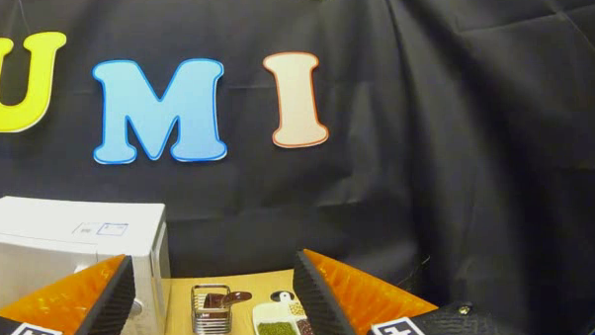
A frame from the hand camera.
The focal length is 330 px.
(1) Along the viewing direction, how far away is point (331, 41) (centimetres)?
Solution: 90.1 cm
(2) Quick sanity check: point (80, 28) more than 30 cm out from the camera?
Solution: yes
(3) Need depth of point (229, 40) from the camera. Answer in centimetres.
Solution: 79.5 cm
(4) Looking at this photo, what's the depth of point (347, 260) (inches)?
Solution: 36.9 in
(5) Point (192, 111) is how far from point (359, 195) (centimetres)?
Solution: 54.7 cm
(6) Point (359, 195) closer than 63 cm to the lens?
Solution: no
